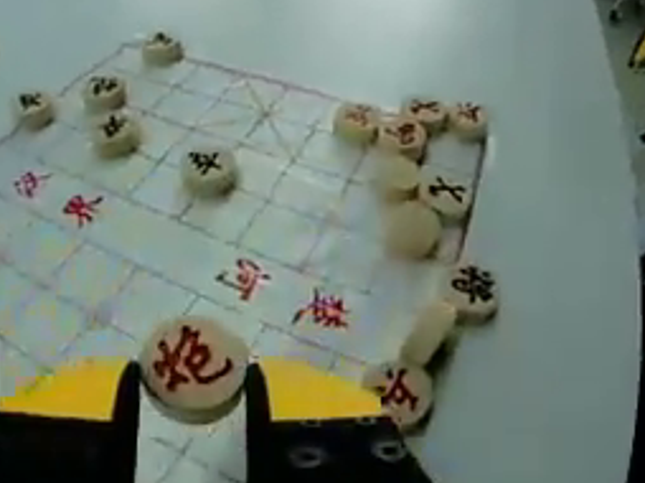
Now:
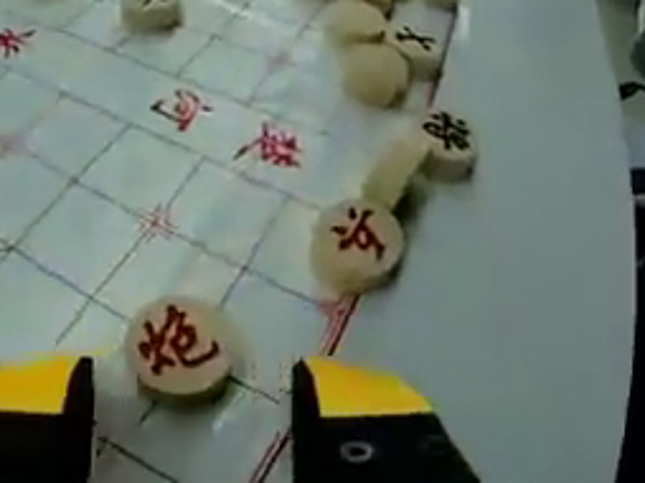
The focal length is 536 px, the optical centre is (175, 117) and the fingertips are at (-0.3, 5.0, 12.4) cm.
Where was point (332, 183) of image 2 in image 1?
[375, 343]
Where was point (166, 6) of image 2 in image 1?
[222, 174]
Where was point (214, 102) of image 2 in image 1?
[272, 270]
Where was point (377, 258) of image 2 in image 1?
[411, 408]
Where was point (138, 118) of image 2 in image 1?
[206, 289]
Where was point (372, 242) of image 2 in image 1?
[406, 396]
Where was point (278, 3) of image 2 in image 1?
[321, 156]
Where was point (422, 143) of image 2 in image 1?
[451, 305]
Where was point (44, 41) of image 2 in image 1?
[113, 210]
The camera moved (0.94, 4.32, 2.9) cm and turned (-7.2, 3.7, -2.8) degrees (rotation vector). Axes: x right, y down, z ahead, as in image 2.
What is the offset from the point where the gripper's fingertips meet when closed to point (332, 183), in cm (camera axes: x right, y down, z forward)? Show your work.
Match in image 1: (375, 343)
Lens distortion: too large to triangulate
Depth: about 16.8 cm
Right of the camera: about 5.1 cm
Down from the camera: about 2.1 cm
Offset = (right, down, depth) - fingertips = (5.1, 2.1, 16.8) - (-0.3, 5.0, 12.4) = (5.4, -2.9, 4.4) cm
Between the fingers? no
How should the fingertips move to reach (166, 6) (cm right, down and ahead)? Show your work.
Match in image 1: (222, 174)
Lens distortion: small
Without the rotation = (222, 174) rotated by (7.2, -3.7, 2.8) degrees = (186, 108)
Parallax in y = 108 - 6 = 102 px
Pixels from centre = 108 - 117 = -9 px
Depth = (focal length * move down - pixels from centre * move ahead) / parallax = (536 * 4.32 - (-9) * 2.9) / 102 = (2315.52 - (-26.1)) / 102 = 2341.62 / 102 = 23.0 cm
Right of the camera = (x - centre x) * depth / focal length = (166 - 175) * 23.0 / 536 = -0.4 cm
Down from the camera = (y - centre y) * depth / focal length = (6 - 117) * 23.0 / 536 = -4.8 cm
Offset = (right, down, depth) - fingertips = (-0.4, -4.8, 23.0) - (-0.3, 5.0, 12.4) = (-0.1, -9.8, 10.6) cm
Between the fingers? no
